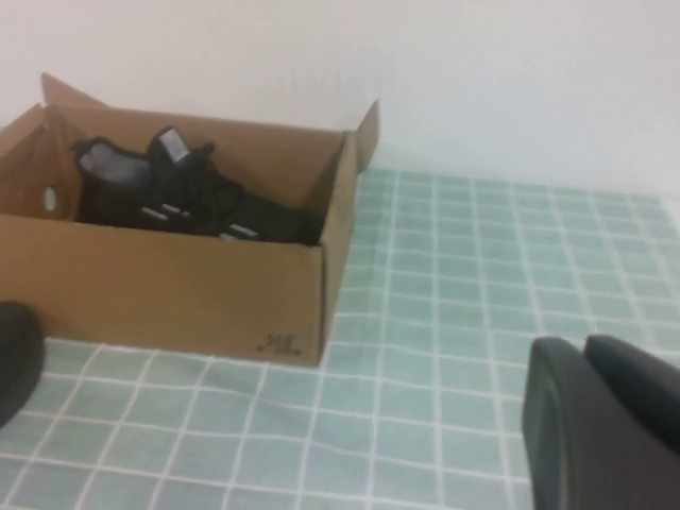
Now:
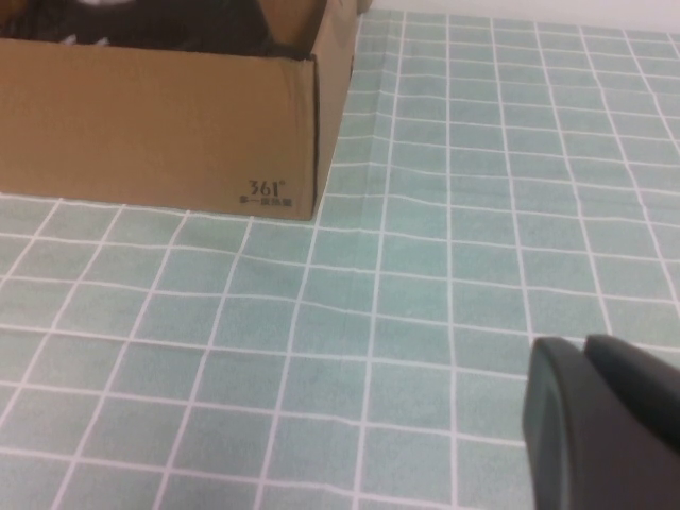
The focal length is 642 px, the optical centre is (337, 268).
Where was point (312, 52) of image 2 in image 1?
[321, 240]
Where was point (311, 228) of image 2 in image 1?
[318, 375]
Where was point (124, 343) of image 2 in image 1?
[159, 480]
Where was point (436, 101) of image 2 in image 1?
[425, 256]
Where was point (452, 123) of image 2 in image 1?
[438, 278]
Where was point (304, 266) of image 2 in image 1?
[312, 409]
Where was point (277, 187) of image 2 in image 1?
[290, 340]
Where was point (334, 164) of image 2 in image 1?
[337, 314]
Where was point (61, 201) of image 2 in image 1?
[103, 345]
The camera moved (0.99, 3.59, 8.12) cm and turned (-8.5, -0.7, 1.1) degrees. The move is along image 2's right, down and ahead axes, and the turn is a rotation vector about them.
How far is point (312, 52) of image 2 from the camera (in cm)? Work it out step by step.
Match in image 1: (321, 240)
Lens distortion: small
Corrected for the turn = (321, 240) rotated by (8.5, 0.7, -1.1) degrees = (327, 144)
Parallax in y = 144 − 52 = 92 px
Pixels from centre = 144 − 268 = -124 px
Depth = (focal length × move down − pixels from centre × move ahead) / parallax = (642 × 3.59 − (-124) × 8.12) / 92 = (2304.78 − (-1006.88)) / 92 = 3311.66 / 92 = 36.0 cm
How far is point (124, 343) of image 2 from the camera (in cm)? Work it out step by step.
Match in image 1: (159, 480)
Lens distortion: small
Corrected for the turn = (159, 480) rotated by (8.5, 0.7, -1.1) degrees = (177, 381)
Parallax in x = 177 − 124 = 53 px
Pixels from centre = 177 − 337 = -160 px
Depth = (focal length × move right − pixels from centre × move ahead) / parallax = (642 × 0.99 − (-160) × 8.12) / 53 = (635.58 − (-1299.2)) / 53 = 1934.78 / 53 = 36.5 cm
